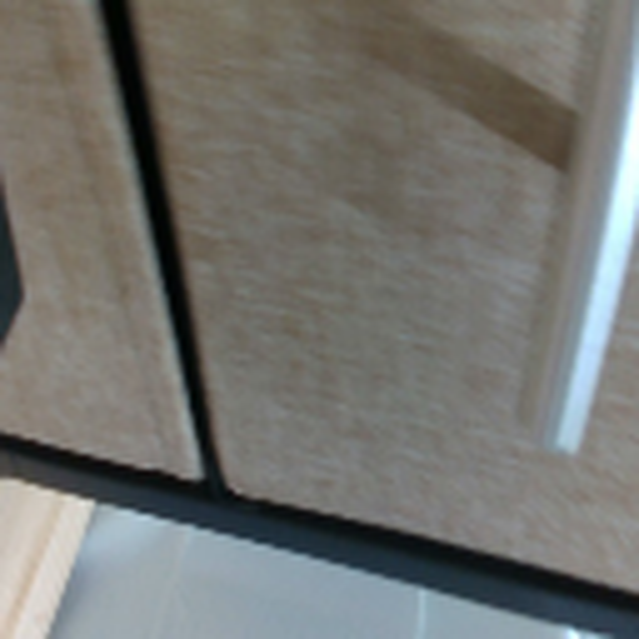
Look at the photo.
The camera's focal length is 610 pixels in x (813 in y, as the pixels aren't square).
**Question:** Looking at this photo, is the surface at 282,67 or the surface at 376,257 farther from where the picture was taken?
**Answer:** surface at 376,257

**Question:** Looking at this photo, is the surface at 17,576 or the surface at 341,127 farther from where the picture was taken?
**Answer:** surface at 17,576

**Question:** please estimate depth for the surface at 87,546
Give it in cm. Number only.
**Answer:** 59.4

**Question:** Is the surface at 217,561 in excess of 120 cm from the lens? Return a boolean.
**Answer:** False

